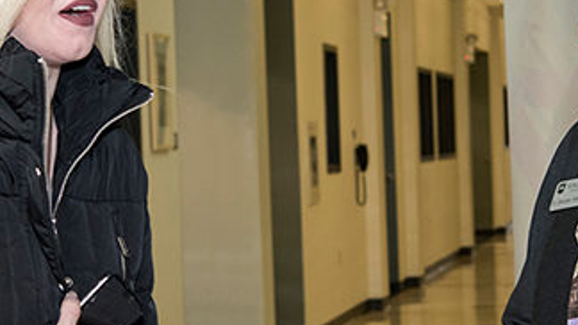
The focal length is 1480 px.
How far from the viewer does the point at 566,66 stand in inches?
227

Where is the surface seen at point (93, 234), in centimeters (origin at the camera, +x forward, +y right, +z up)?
(186, -25, -9)

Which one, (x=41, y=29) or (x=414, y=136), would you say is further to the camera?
(x=414, y=136)

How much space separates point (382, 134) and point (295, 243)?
304cm

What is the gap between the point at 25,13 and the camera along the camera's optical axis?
1.81 m

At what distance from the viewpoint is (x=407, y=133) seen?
1514cm

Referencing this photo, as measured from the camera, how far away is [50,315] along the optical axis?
1733 mm

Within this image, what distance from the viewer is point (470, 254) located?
19519mm

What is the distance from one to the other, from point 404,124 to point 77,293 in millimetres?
13369

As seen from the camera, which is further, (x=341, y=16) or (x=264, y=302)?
(x=341, y=16)

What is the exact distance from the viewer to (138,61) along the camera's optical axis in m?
7.65

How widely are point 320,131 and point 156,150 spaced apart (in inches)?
165

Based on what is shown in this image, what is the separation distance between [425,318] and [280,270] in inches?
74.5

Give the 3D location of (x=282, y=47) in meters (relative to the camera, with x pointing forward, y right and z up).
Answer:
(11.22, -0.05, 0.87)

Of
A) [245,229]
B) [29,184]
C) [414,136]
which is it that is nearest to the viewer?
[29,184]

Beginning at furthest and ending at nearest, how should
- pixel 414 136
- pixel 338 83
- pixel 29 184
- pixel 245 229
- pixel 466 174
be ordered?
pixel 466 174
pixel 414 136
pixel 338 83
pixel 245 229
pixel 29 184

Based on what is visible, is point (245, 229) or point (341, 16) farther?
point (341, 16)

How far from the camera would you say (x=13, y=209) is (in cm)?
173

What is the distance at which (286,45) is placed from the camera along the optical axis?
11.2 meters

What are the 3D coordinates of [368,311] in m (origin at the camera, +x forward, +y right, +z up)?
(13.58, 0.73, -1.37)

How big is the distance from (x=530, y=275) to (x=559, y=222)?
0.10 m

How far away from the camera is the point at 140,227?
1.98 m

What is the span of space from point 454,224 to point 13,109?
56.4 ft
